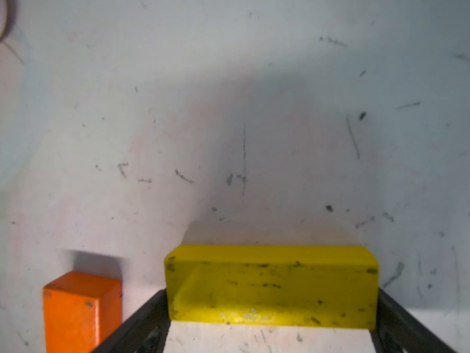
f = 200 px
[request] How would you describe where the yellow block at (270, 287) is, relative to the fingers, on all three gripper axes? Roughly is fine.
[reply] right by 3 mm, up by 16 mm, back by 8 mm
